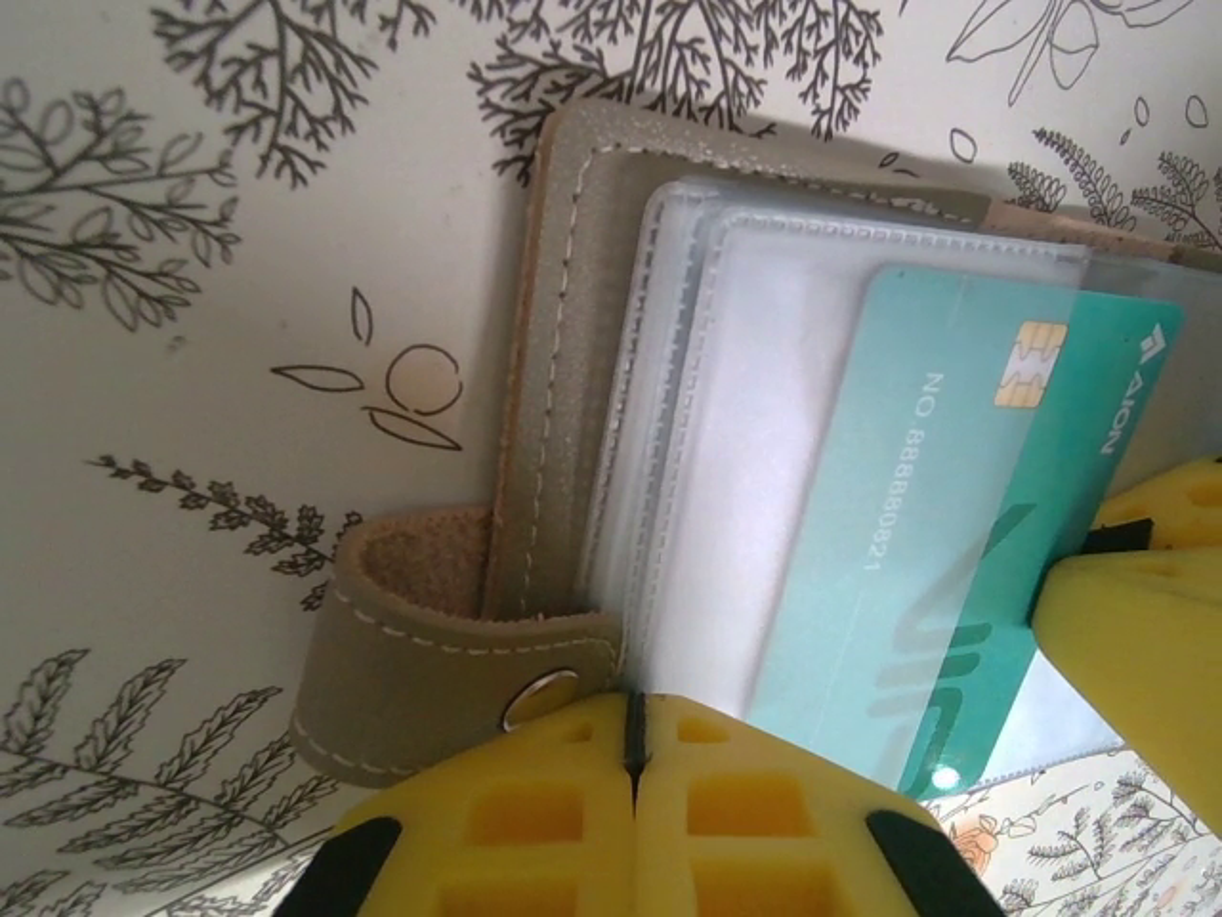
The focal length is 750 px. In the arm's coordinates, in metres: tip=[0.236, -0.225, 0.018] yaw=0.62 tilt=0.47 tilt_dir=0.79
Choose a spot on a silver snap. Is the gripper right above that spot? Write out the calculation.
Silver snap: pixel (554, 688)
Spot straight below the gripper: (609, 701)
Offset right in the image ≈ -0.012 m
Offset up in the image ≈ 0.013 m
Image right, in the arm's axes = (cos(yaw), sin(yaw)) = (cos(0.62), sin(0.62)) = (0.814, 0.581)
Image up, in the arm's axes = (-sin(yaw), cos(yaw)) = (-0.581, 0.814)
Move = offset right * image right + offset up * image up = -0.012 * (0.814, 0.581) + 0.013 * (-0.581, 0.814) = (-0.017, 0.004) m
Goal = tip + move = (0.236, -0.225) + (-0.017, 0.004) = (0.219, -0.221) m
Length of the move = sqrt((-0.017)^2 + 0.004^2) = 0.017 m
Lined up (within 0.02 m)? 0.017 < 0.02, so yes
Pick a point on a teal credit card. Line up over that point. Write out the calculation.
Teal credit card: pixel (990, 402)
Spot straight below the gripper: (609, 701)
Offset right in the image ≈ 0.048 m
Offset up in the image ≈ 0.037 m
Image right, in the arm's axes = (cos(yaw), sin(yaw)) = (cos(0.62), sin(0.62)) = (0.814, 0.581)
Image up, in the arm's axes = (-sin(yaw), cos(yaw)) = (-0.581, 0.814)
Move = offset right * image right + offset up * image up = 0.048 * (0.814, 0.581) + 0.037 * (-0.581, 0.814) = (0.018, 0.058) m
Goal = tip + move = (0.236, -0.225) + (0.018, 0.058) = (0.254, -0.167) m
Length of the move = sqrt(0.018^2 + 0.058^2) = 0.061 m
Lined up before moving (within 0.02 m)? 0.061 >= 0.02, so no
